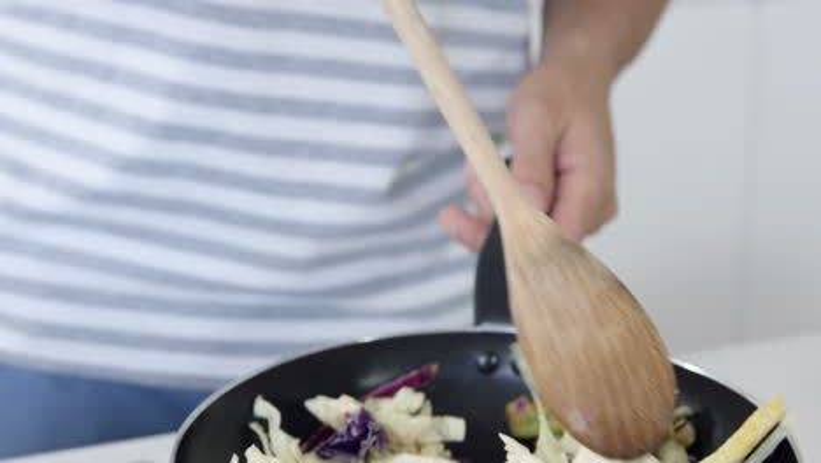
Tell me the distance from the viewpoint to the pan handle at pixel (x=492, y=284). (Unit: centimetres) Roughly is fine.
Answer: roughly 91 cm
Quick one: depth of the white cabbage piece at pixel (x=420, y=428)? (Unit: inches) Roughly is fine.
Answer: roughly 34 in
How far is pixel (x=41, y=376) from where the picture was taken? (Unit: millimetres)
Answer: roughly 1060 mm
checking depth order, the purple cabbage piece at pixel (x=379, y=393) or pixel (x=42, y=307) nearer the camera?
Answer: the purple cabbage piece at pixel (x=379, y=393)
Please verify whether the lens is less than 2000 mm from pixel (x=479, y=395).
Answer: yes
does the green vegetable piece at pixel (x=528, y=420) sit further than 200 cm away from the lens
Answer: no
